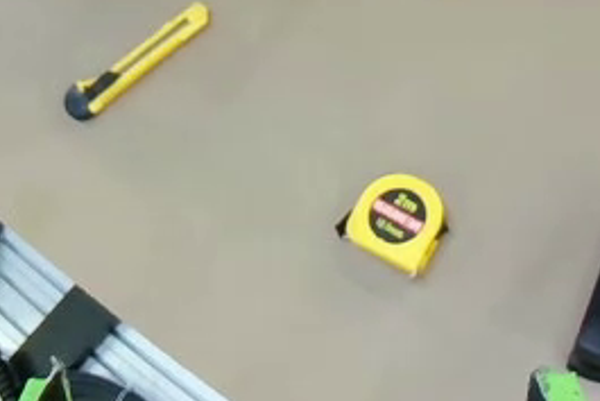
How wide does the hand have to open to take the tape measure near <397, 218>? (in cm)
Answer:
Somewhere near 6.2 cm.
If I'm looking through this camera, how far away is the tape measure near <397, 218>? (in cm)
Answer:
It's 53.5 cm away.
